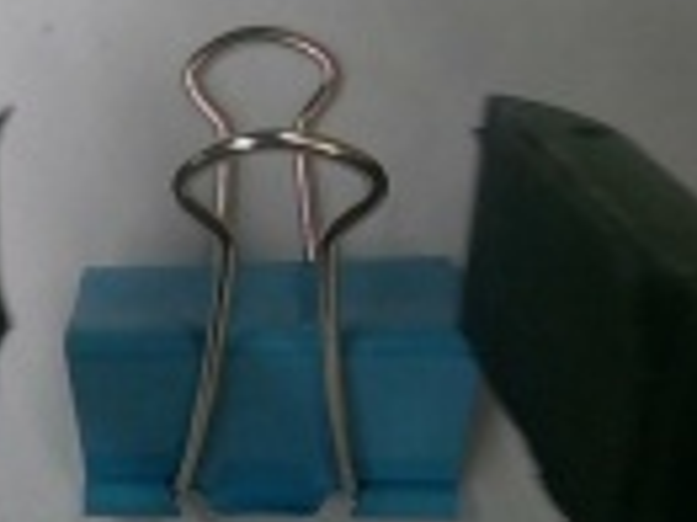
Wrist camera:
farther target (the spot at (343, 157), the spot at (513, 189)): the spot at (343, 157)
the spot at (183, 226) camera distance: 137 millimeters
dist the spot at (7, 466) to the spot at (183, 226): 35 millimeters
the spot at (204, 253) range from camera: 137 millimeters
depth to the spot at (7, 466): 135 millimeters
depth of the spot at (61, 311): 135 millimeters
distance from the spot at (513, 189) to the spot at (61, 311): 61 millimeters
